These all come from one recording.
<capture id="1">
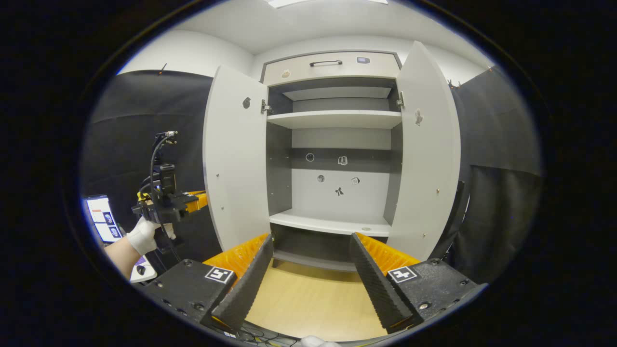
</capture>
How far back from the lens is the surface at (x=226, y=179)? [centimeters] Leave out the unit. 37.7
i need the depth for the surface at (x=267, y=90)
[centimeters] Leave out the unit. 50.8
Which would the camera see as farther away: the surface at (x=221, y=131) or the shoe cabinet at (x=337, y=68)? shoe cabinet at (x=337, y=68)
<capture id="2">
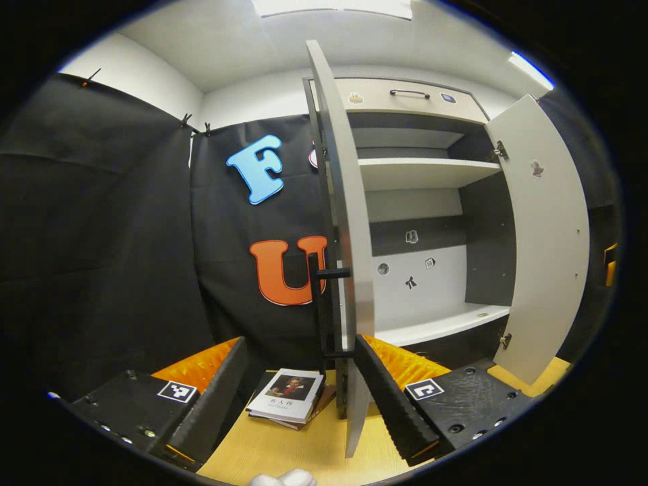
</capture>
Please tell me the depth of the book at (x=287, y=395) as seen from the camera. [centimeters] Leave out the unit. 46.5
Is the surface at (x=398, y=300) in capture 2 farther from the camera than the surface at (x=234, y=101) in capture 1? yes
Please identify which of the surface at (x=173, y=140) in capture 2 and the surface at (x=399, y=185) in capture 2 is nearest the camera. surface at (x=399, y=185) in capture 2
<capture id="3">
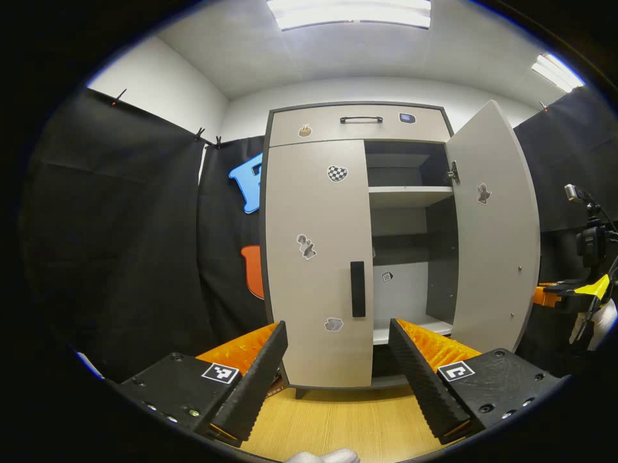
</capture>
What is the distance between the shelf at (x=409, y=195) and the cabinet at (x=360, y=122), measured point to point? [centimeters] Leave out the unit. 10.8
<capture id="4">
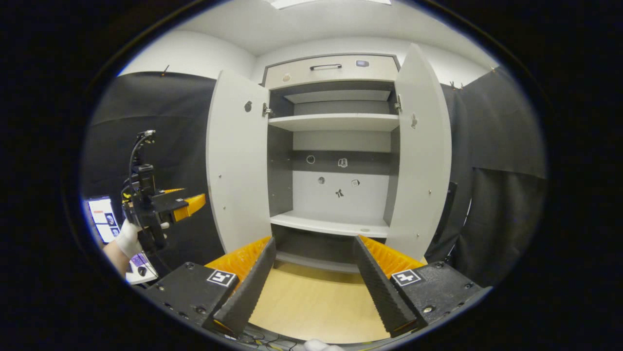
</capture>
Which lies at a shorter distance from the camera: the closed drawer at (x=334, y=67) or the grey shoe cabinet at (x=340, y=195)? closed drawer
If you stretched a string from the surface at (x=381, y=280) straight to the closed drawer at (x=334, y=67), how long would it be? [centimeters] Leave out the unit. 65.2
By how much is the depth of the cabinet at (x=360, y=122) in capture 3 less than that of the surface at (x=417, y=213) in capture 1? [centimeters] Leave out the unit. 8.0
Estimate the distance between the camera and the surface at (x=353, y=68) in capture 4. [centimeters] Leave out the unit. 41.3
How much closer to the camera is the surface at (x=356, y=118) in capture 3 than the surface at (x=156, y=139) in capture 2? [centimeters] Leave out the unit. 40.7
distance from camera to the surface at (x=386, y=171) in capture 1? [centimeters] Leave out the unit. 73.0
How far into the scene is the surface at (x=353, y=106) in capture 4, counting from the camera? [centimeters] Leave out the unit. 71.5
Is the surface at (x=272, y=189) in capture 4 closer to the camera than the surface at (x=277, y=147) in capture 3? no
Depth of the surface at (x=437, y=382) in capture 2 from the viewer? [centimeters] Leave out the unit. 6.6
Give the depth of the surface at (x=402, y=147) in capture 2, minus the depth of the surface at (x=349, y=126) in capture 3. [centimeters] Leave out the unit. 46.2
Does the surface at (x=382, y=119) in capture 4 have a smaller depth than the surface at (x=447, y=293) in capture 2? yes
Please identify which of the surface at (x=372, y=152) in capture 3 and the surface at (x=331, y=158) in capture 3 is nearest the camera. surface at (x=331, y=158) in capture 3
